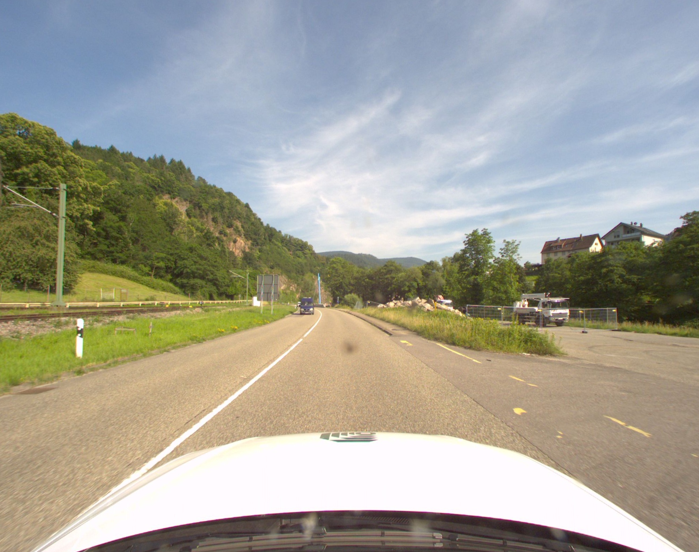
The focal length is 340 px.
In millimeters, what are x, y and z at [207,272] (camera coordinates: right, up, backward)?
(-33274, 683, -79306)

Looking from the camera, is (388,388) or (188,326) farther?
(188,326)

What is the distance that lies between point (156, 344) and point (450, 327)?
1127 centimetres

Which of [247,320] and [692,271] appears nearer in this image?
[247,320]

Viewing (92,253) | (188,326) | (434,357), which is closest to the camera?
(434,357)

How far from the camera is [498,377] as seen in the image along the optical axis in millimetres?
7179

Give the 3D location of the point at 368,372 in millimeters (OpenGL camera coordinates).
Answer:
(411, -2153, -7566)

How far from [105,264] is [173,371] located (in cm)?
8498

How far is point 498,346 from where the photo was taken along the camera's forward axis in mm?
12267

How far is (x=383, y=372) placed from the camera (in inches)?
296

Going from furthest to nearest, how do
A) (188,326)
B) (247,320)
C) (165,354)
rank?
(247,320) → (188,326) → (165,354)

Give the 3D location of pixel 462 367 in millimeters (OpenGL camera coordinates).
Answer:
(2762, -2227, -8314)

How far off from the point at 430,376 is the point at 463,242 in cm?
5811

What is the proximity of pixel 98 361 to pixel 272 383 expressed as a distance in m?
5.45

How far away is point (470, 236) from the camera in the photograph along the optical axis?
60.9 metres

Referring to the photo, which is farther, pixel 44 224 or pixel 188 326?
pixel 44 224

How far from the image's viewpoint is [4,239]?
39.8 m

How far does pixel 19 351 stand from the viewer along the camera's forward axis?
9451 mm

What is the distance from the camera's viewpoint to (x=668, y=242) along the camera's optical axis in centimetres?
7533

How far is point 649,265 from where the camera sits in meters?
74.1

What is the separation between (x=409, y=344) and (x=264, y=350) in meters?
5.31

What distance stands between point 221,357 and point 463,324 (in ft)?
30.3

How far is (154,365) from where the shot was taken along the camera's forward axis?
893cm
